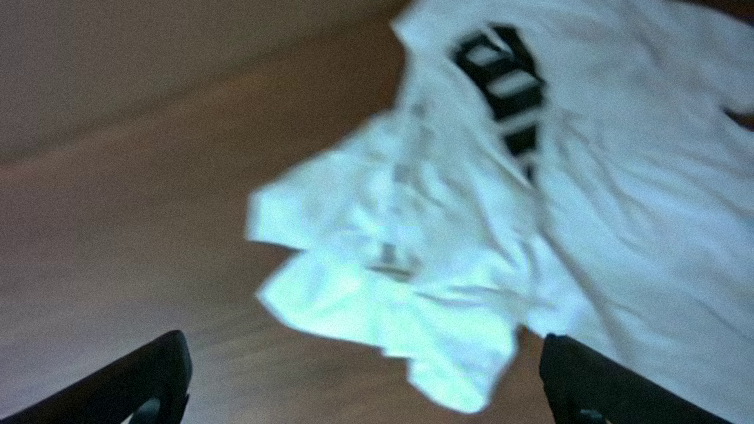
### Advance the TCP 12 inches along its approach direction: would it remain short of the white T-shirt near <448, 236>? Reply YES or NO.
NO

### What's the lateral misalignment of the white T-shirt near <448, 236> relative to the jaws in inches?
1.9 inches right

